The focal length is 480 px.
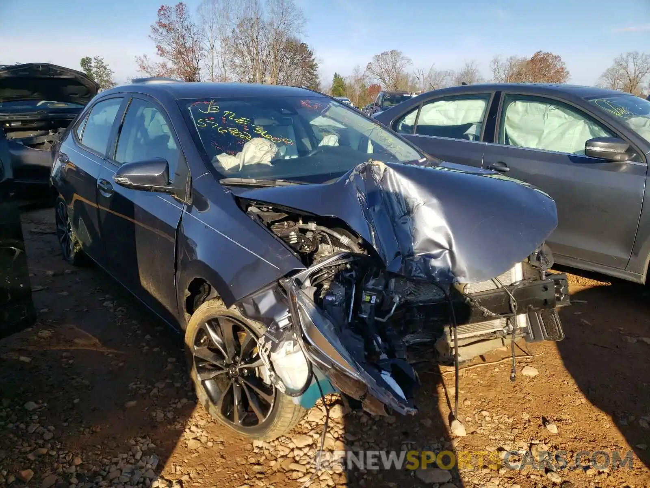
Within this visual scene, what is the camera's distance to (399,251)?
83.9 inches

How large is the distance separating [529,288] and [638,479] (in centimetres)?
101

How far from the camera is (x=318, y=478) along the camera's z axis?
91.1 inches

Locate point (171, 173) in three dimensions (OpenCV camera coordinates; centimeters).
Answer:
(-91, -42, 281)

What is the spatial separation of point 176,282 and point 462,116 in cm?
354

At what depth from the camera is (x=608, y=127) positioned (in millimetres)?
3904

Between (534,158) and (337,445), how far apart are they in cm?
308

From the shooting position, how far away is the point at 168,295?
2.89 metres

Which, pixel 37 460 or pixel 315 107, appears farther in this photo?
pixel 315 107

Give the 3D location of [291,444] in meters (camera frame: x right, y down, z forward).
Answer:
(-0.18, 1.06, 2.53)

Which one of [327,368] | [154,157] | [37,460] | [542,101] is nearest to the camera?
[327,368]

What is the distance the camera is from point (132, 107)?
11.4 ft

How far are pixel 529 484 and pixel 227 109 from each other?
273cm

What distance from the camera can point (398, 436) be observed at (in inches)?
101

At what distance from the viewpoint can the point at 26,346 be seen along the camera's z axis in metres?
3.45

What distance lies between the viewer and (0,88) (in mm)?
7340

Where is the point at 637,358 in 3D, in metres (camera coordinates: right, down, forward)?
(2.12, 0.77, 3.23)

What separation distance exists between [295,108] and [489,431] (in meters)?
2.41

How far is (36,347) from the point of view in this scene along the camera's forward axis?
345 cm

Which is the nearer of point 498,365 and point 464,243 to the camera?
point 464,243

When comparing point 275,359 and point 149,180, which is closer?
point 275,359

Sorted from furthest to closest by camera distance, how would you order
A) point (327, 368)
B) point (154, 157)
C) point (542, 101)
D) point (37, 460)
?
1. point (542, 101)
2. point (154, 157)
3. point (37, 460)
4. point (327, 368)

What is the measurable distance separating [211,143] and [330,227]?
960 mm
